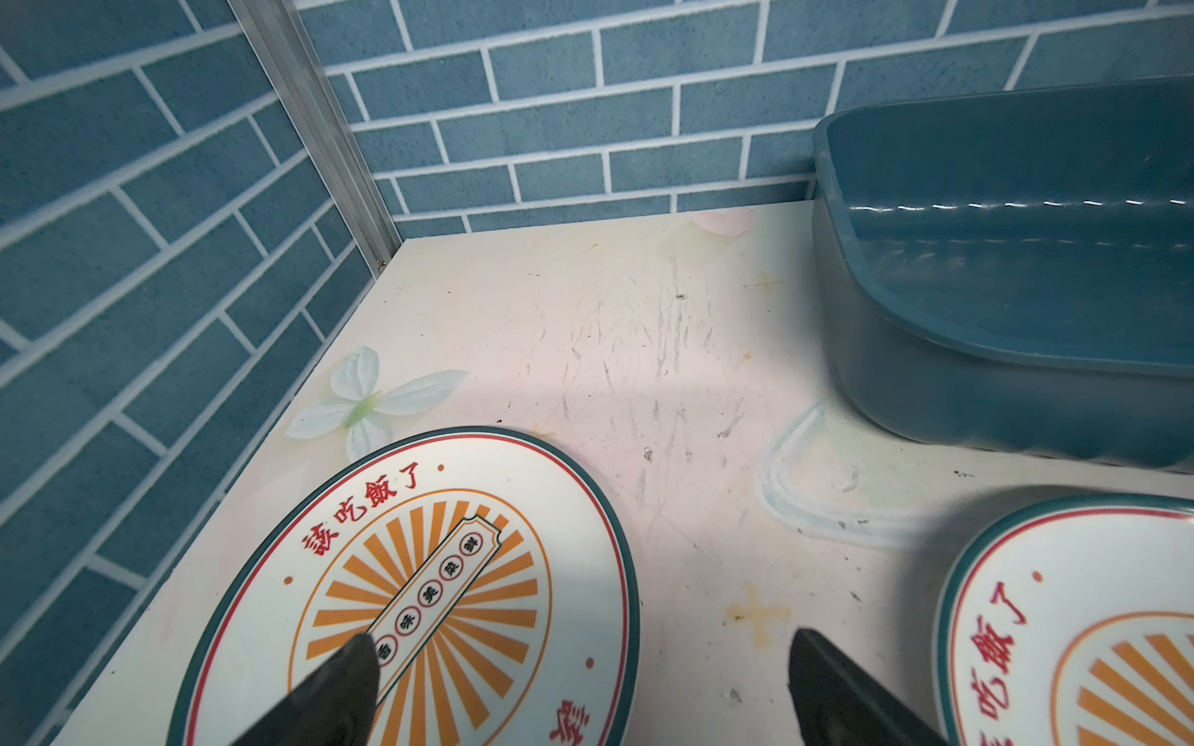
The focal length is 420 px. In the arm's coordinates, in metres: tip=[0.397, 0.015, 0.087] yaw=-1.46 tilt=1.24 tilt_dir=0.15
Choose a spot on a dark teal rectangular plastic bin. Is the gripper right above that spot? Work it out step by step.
Dark teal rectangular plastic bin: pixel (1005, 211)
Going straight down, the gripper lands at: (602, 716)
Offset right in the picture ≈ 0.296 m
Offset up in the picture ≈ 0.263 m
Picture right, in the arm's axes = (cos(yaw), sin(yaw)) = (cos(-1.46), sin(-1.46)) = (0.111, -0.994)
Picture up, in the arm's axes = (-sin(yaw), cos(yaw)) = (0.994, 0.111)
Move = offset right · picture right + offset up · picture up = 0.296 · (0.111, -0.994) + 0.263 · (0.994, 0.111) = (0.294, -0.265) m
New position = tip + move = (0.397, 0.015) + (0.294, -0.265) = (0.691, -0.250) m
Length of the move = √(0.294² + (-0.265)²) = 0.396 m
Lined up (within 0.02 m)? 0.396 ≥ 0.02, so no
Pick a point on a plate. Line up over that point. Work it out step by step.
Plate: pixel (458, 550)
Going straight down, the gripper lands at: (602, 716)
Offset right in the picture ≈ -0.067 m
Offset up in the picture ≈ 0.066 m
Picture right, in the arm's axes = (cos(yaw), sin(yaw)) = (cos(-1.46), sin(-1.46)) = (0.111, -0.994)
Picture up, in the arm's axes = (-sin(yaw), cos(yaw)) = (0.994, 0.111)
Move = offset right · picture right + offset up · picture up = -0.067 · (0.111, -0.994) + 0.066 · (0.994, 0.111) = (0.058, 0.074) m
New position = tip + move = (0.397, 0.015) + (0.058, 0.074) = (0.455, 0.089) m
Length of the move = √(0.058² + 0.074²) = 0.094 m
Lined up before moving (within 0.02 m)? 0.094 ≥ 0.02, so no
